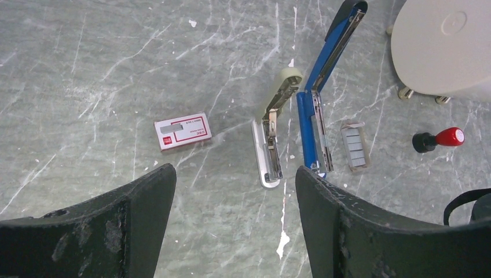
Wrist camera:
> teleop here, will the red-and-white staple box fit between the pads at 1.5 cm open? Yes or no?
No
> Let me know the length of the red-and-white staple box.
Probably 6.8 cm.
